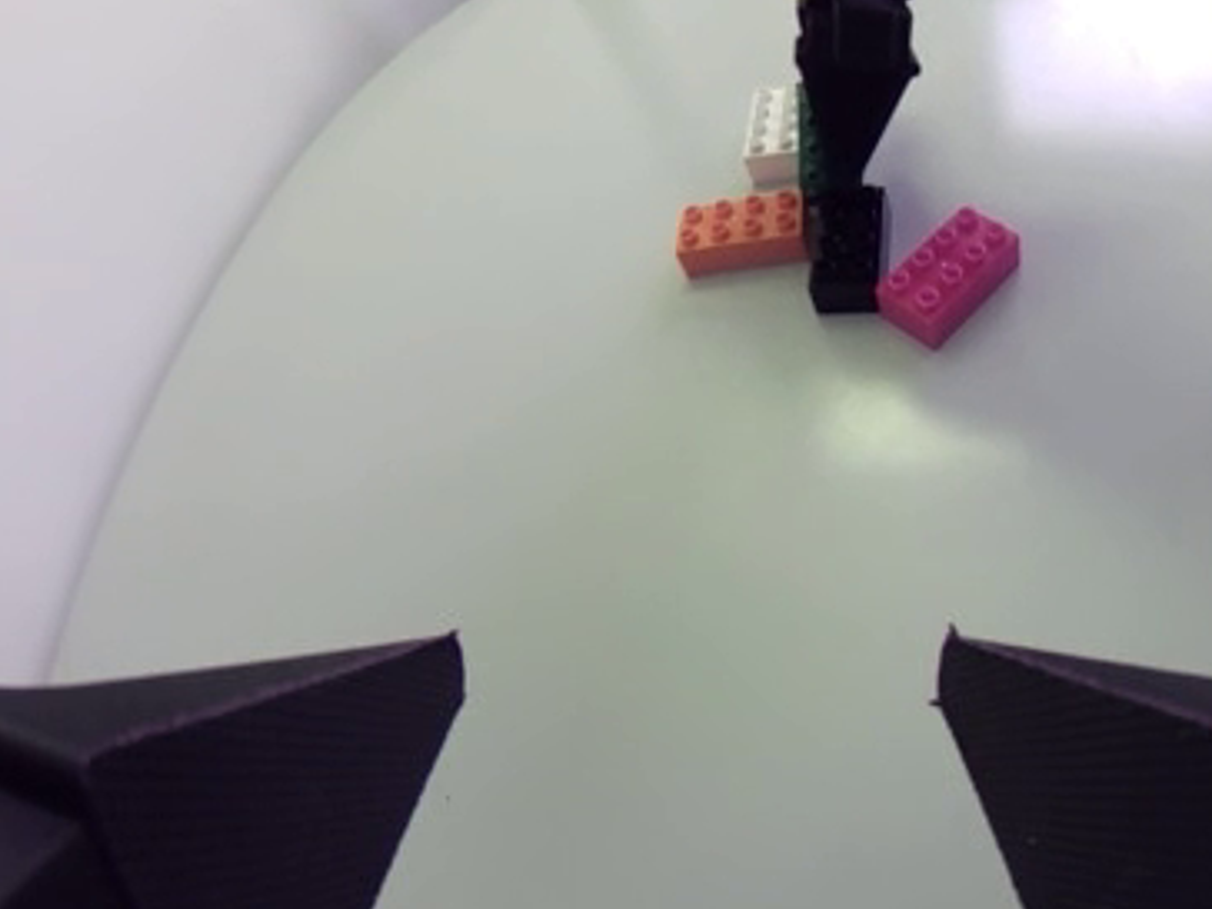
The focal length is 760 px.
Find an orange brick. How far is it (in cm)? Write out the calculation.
Position in the image: (740, 234)
Edges: (678, 241), (800, 224)
Size in the image = √((800 - 678)² + (241 - 224)²) = 123 px
Real size ≈ 5.9 cm
Distance from the camera = focal length · real size / size in the image = 760 · 5.9 / 123 = 36.5 cm
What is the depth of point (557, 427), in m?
0.35
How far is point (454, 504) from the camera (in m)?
0.35
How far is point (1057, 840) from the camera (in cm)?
7.5
